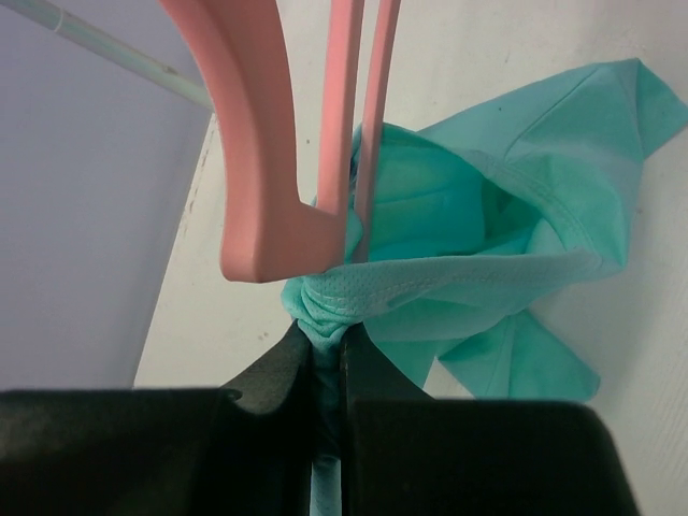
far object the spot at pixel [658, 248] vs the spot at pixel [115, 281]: the spot at pixel [115, 281]
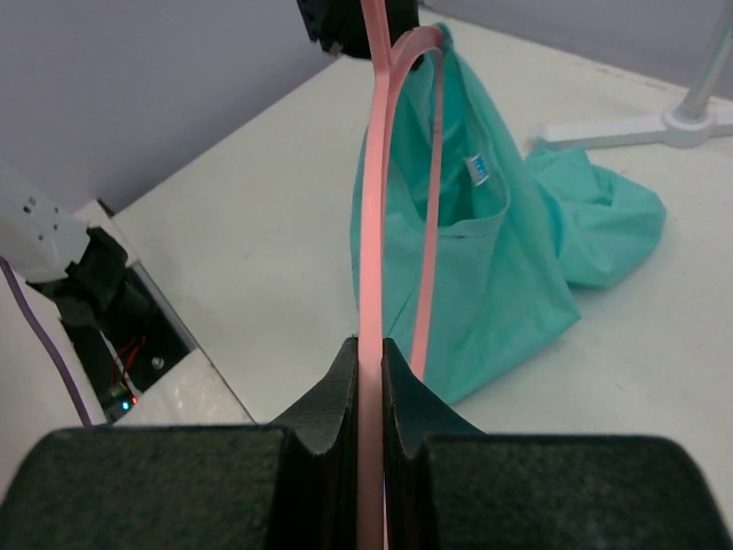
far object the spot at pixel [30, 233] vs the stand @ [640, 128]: the stand @ [640, 128]
